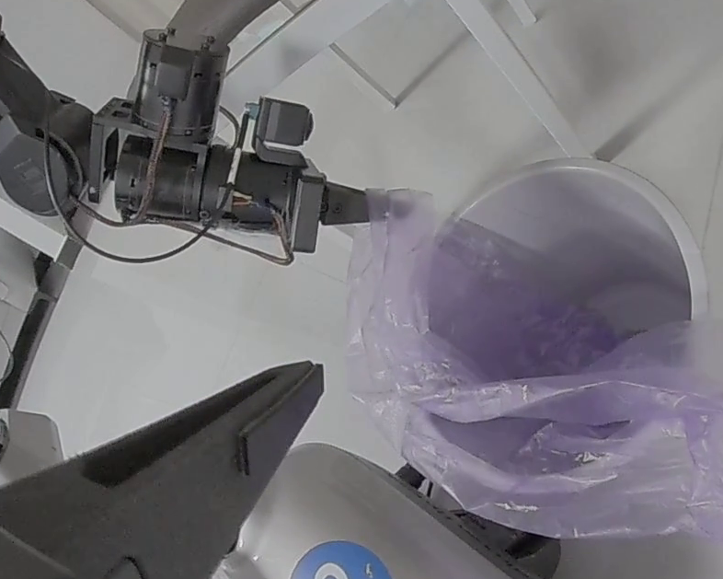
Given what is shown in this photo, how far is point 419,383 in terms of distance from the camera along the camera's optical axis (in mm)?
307

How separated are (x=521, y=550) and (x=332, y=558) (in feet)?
0.490

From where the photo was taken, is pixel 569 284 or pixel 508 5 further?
pixel 508 5

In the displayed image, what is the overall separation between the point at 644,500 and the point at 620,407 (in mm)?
49

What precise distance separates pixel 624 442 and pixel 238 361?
2.859 ft

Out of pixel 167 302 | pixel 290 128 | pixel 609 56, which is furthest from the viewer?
pixel 167 302

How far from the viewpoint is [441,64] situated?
2.886 ft

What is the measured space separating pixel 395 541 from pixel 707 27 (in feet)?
2.324

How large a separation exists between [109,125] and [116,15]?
2346 mm

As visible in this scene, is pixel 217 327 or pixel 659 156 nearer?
pixel 659 156

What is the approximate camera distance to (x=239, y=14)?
369 millimetres

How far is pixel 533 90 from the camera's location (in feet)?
1.466

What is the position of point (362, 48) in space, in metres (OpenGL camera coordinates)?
(-0.024, 0.604, -1.145)

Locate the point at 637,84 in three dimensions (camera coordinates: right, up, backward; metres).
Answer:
(0.375, 0.273, -0.539)

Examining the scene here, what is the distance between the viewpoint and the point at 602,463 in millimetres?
233

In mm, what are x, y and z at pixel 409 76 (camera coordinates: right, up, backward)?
(85, 438, -941)

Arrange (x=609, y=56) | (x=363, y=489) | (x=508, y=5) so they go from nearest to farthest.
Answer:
(x=363, y=489) < (x=609, y=56) < (x=508, y=5)

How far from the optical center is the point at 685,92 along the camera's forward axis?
48.1 cm

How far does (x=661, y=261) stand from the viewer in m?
0.369

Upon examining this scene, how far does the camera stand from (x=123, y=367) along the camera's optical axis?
4.861 ft

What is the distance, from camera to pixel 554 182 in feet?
1.108

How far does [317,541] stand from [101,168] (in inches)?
11.33

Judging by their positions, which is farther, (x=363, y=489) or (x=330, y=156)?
(x=330, y=156)
